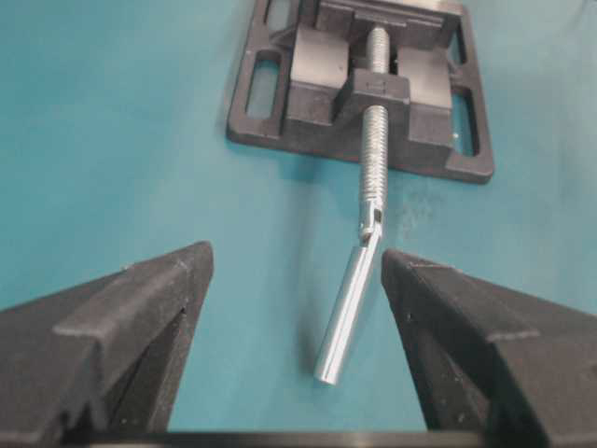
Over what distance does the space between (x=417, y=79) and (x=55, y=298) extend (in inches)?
11.29

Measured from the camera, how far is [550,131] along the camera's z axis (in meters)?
0.380

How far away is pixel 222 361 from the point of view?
25.7 centimetres

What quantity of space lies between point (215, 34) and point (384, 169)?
169mm

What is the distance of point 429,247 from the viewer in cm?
31.0

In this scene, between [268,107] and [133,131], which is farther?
[268,107]

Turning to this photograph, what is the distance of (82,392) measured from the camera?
0.088 metres

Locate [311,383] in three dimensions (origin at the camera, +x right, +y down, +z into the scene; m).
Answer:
(0.010, 0.071, 0.257)

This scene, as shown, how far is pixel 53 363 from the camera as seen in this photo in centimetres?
8.8

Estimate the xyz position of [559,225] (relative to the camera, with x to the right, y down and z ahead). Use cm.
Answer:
(15.3, 0.3, 33.4)

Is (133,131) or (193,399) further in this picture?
(133,131)

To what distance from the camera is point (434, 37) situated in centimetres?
35.9

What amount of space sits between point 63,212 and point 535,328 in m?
0.244

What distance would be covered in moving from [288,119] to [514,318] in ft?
0.756

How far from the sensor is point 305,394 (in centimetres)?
25.4

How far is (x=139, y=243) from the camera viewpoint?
0.933 feet

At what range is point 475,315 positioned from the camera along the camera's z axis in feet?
0.344

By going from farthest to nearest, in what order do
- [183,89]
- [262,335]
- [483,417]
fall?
[183,89] > [262,335] > [483,417]

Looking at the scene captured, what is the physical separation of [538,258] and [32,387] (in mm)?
287

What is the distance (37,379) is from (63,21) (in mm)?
333

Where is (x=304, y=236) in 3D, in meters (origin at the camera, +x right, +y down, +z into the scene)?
(0.008, 0.008, 0.302)

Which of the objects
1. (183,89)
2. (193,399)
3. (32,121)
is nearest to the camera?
(193,399)

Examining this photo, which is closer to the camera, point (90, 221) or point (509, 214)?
point (90, 221)
